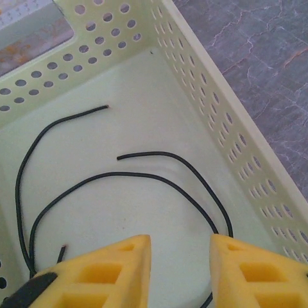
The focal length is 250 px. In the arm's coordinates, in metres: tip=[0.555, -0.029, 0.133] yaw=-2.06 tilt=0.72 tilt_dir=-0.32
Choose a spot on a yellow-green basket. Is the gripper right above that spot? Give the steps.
Yellow-green basket: pixel (229, 128)
Spot straight below the gripper: (201, 231)
Gap right in the image: about 0.023 m
Gap up in the image: about 0.064 m
Image right, in the arm's axes = (cos(yaw), sin(yaw)) = (cos(-2.06), sin(-2.06)) = (-0.470, -0.883)
Image up, in the arm's axes = (-sin(yaw), cos(yaw)) = (0.883, -0.470)
Move = gap right * image right + gap up * image up = 0.023 * (-0.470, -0.883) + 0.064 * (0.883, -0.470) = (0.046, -0.050) m
Goal = tip + move = (0.555, -0.029) + (0.046, -0.050) = (0.601, -0.079) m
Distance to move = sqrt(0.046^2 + (-0.050)^2) = 0.068 m
Lined up (within 0.02 m)? 0.068 >= 0.02, so no
